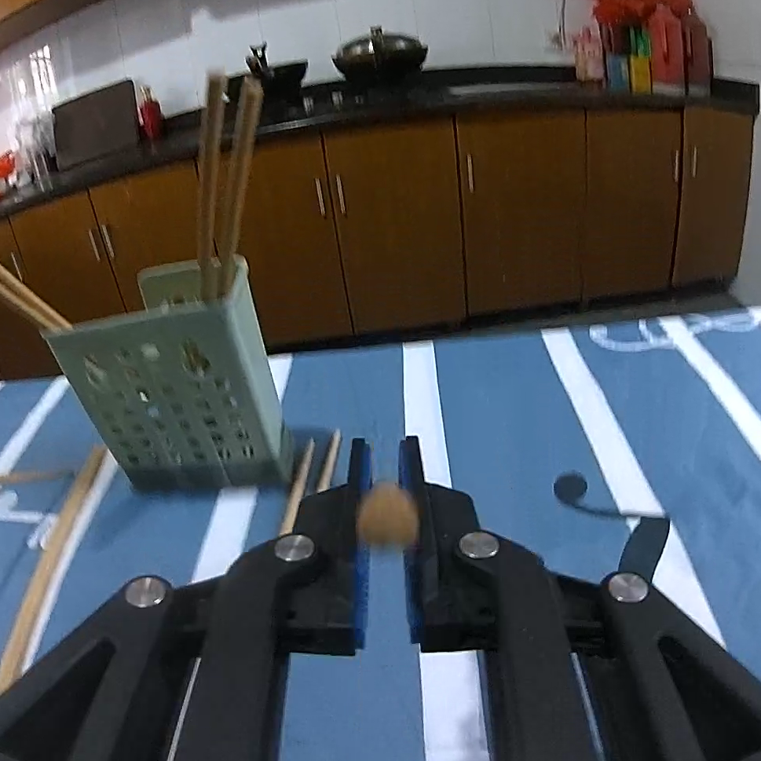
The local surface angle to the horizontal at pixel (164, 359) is 83 degrees.
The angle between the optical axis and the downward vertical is 55 degrees.
